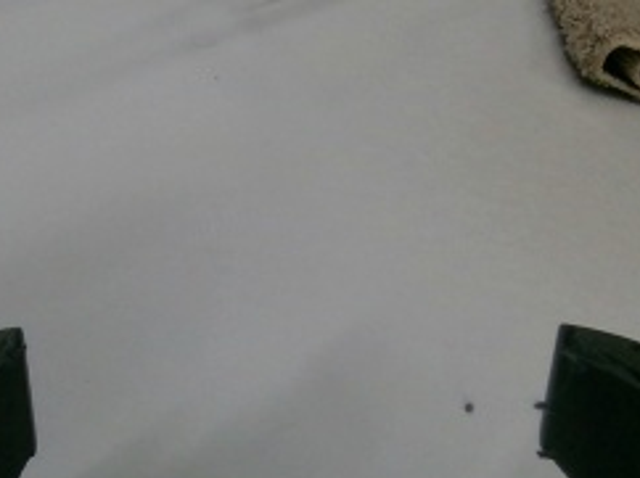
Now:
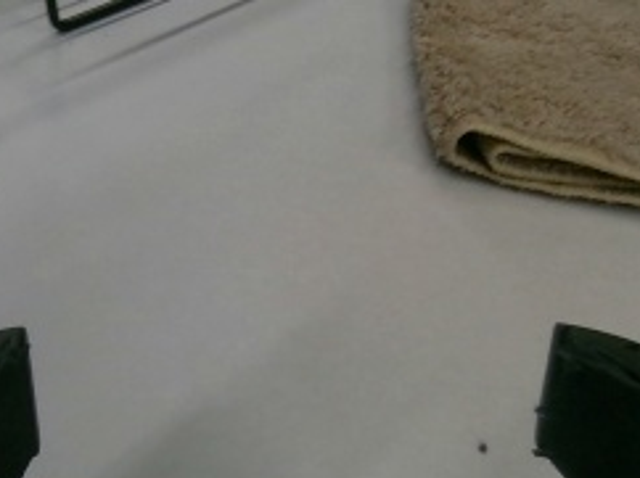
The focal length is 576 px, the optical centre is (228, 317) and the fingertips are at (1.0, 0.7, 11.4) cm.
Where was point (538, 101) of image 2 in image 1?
out of view
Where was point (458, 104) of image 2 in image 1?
[609, 24]
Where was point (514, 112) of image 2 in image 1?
out of view
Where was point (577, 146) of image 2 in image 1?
out of view
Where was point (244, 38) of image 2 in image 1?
out of view
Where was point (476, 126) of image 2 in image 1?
[626, 42]
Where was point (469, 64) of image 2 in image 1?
out of view
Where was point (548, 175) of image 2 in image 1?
out of view
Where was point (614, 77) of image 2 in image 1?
out of view
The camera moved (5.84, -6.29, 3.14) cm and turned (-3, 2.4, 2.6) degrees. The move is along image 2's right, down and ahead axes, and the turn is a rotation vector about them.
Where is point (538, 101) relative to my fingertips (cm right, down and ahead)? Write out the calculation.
Same point in image 1: out of view, so can't triangulate
Estimated depth ≈ 21.1 cm
Right of the camera ≈ 11.5 cm
Down from the camera ≈ -8.0 cm
Offset = (right, down, depth) − fingertips = (11.5, -8.0, 21.1) − (1.0, 0.7, 11.4) = (10.5, -8.7, 9.7) cm
Between the fingers? no
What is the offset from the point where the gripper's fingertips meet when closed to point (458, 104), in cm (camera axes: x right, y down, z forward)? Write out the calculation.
Same point in image 1: (609, 24)
Lens distortion: small
Corrected for the turn = (609, 24) rotated by (3, -2.4, -2.6) degrees = (571, -23)
Shift in y = -23 − 104 = -127 px
Pixels from centre = -23 − 317 = -340 px
Depth = (focal length × move down − pixels from centre × move ahead) ÷ shift = (576 × (-6.29) − (-340) × 3.14) ÷ (-127) = (-3623.04 − (-1067.6)) ÷ (-127) = -2555.44 ÷ (-127) = 20.1 cm
Right of the camera = (x − centre x) × depth ÷ focal length = (458 − 228) × 20.1 ÷ 576 = 8.0 cm
Down from the camera = (y − centre y) × depth ÷ focal length = (104 − 317) × 20.1 ÷ 576 = -7.4 cm
Offset = (right, down, depth) − fingertips = (8.0, -7.4, 20.1) − (1.0, 0.7, 11.4) = (7.0, -8.1, 8.7) cm
Between the fingers? no
